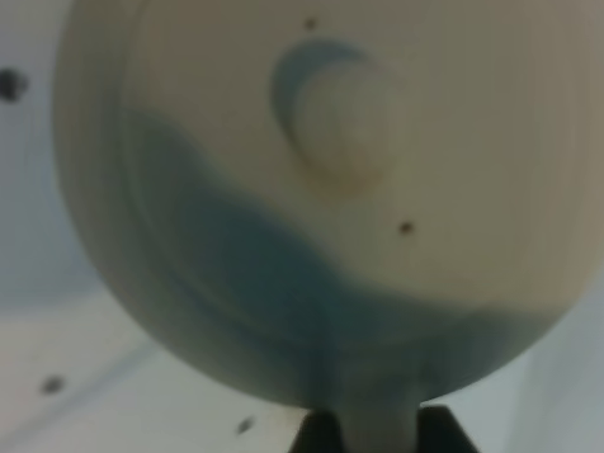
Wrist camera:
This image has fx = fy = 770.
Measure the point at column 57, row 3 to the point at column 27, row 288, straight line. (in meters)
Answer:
About 0.072 meters.
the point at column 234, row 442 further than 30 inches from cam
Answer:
No.
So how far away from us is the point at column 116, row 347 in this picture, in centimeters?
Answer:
About 23.4 centimeters.
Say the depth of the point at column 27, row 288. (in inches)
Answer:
About 8.0 inches.
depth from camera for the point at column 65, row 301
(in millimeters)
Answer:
About 213 millimeters.
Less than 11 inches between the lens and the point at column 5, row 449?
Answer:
Yes.
